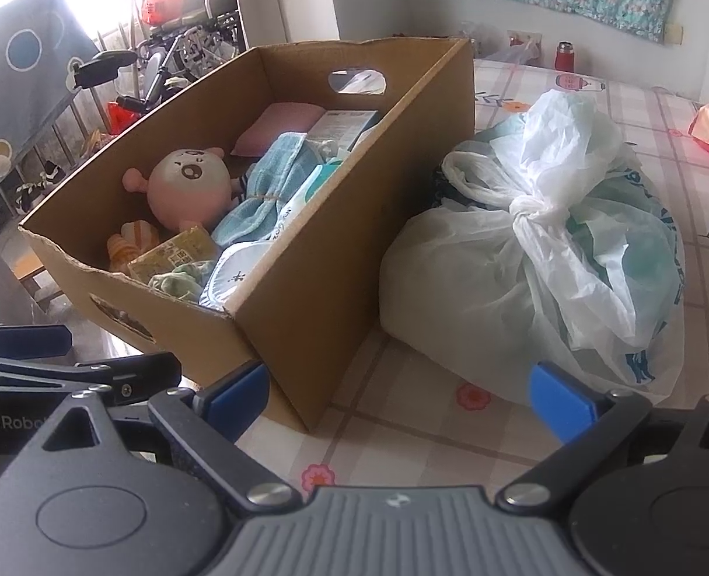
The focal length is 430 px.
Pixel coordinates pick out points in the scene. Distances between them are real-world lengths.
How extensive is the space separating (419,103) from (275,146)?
0.187 meters

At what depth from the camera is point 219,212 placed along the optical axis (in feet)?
1.404

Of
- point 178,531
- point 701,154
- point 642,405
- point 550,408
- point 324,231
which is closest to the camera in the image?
point 178,531

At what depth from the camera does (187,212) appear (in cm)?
40.4

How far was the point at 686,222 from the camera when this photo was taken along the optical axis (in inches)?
13.42

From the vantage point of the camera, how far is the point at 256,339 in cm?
20.9

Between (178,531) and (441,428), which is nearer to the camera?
(178,531)

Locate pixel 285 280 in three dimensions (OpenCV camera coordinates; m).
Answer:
(-0.035, -0.003, 0.220)

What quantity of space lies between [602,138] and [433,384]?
0.701 ft

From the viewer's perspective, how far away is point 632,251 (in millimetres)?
218

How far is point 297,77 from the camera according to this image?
1.783 ft

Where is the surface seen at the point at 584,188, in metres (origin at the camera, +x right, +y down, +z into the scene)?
(0.139, -0.061, 0.236)

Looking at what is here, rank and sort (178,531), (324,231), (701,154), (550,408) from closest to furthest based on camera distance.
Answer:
(178,531)
(550,408)
(324,231)
(701,154)

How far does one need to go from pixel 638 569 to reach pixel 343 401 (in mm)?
269

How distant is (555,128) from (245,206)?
0.283 meters

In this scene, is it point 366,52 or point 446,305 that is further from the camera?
point 366,52

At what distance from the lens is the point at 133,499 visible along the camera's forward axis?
0.056 metres

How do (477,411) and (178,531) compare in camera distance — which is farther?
(477,411)

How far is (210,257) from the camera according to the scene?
361 millimetres

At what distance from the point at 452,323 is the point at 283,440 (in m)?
0.141

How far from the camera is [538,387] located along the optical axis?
116 mm

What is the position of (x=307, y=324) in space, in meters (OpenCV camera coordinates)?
(-0.027, 0.021, 0.249)
